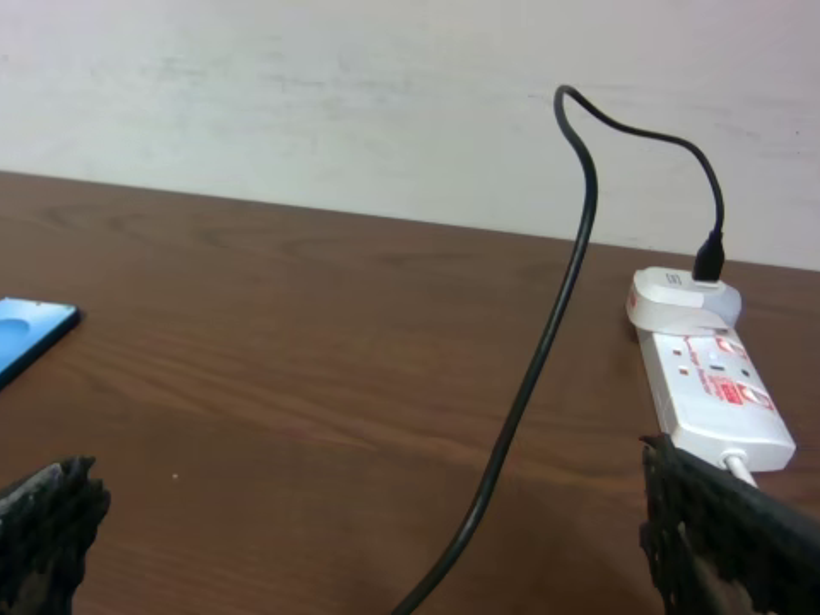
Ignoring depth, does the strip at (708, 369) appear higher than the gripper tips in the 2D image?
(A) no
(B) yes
(B) yes
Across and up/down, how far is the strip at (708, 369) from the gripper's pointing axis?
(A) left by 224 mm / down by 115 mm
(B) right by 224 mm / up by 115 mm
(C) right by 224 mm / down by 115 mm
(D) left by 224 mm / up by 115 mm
(C) right by 224 mm / down by 115 mm
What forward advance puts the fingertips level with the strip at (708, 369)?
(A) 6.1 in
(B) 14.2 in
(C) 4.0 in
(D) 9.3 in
(D) 9.3 in
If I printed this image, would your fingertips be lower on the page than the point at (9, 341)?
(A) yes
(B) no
(A) yes
